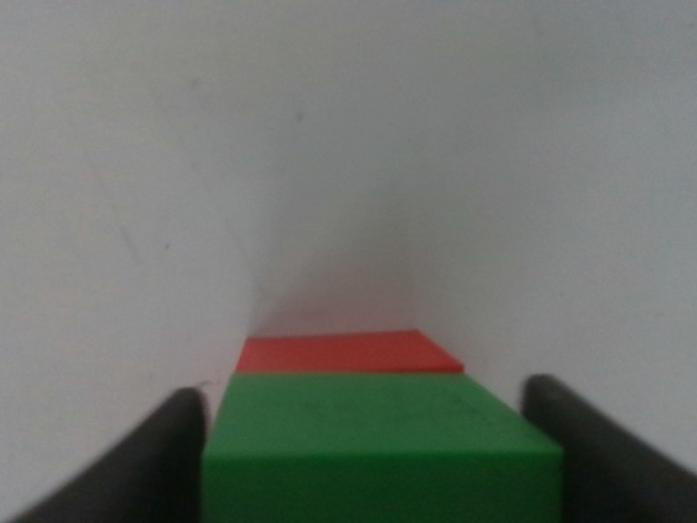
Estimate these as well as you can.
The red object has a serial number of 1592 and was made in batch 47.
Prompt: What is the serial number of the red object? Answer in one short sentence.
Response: The red object's serial number is 1592.

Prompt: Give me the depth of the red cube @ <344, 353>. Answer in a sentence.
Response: The camera is 167 mm from the red cube @ <344, 353>.

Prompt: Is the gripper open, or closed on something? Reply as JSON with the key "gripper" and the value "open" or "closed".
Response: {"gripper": "closed"}

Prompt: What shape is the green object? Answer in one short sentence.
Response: The green object is shaped like a cube or block.

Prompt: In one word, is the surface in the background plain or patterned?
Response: Plain

